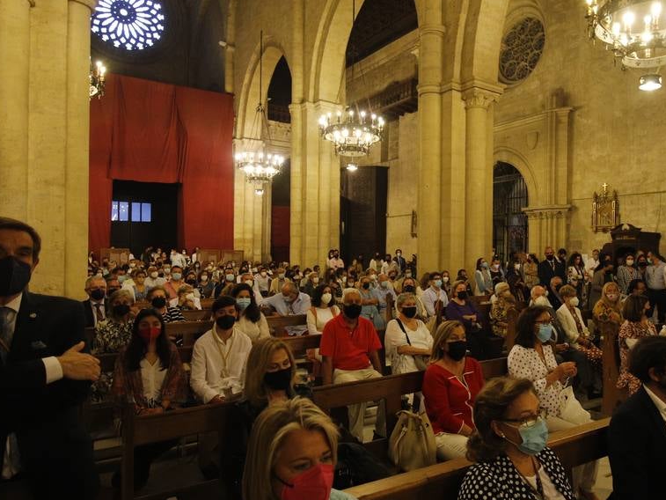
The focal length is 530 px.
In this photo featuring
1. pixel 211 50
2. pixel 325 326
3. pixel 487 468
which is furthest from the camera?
pixel 211 50

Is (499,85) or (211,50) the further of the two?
(211,50)

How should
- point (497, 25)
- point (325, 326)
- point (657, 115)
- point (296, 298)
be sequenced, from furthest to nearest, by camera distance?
point (657, 115) → point (497, 25) → point (296, 298) → point (325, 326)

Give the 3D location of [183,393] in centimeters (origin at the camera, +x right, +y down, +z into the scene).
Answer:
(-103, 105, 410)

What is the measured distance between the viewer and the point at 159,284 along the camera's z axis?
30.6 feet

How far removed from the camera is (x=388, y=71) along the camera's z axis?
21457 mm

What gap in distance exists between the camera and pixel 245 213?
808 inches

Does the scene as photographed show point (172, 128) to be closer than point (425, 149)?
No

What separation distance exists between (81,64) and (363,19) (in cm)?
1494

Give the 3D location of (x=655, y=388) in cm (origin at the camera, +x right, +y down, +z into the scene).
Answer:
(147, 63, 217)

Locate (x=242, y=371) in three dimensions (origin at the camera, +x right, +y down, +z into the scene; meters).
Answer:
(-0.62, 0.89, 4.08)

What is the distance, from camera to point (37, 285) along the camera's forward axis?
6230 mm

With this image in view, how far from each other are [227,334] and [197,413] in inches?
45.4

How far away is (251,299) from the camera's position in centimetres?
563

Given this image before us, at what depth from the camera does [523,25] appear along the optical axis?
1566cm

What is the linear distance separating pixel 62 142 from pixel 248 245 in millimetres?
14133

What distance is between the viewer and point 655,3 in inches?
248

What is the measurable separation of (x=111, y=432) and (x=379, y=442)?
9.62 ft

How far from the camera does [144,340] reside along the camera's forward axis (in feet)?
13.4

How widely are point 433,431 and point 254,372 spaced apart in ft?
3.98

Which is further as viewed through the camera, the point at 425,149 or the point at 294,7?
the point at 294,7

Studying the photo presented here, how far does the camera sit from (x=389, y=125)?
2155cm

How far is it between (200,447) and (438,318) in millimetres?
4005
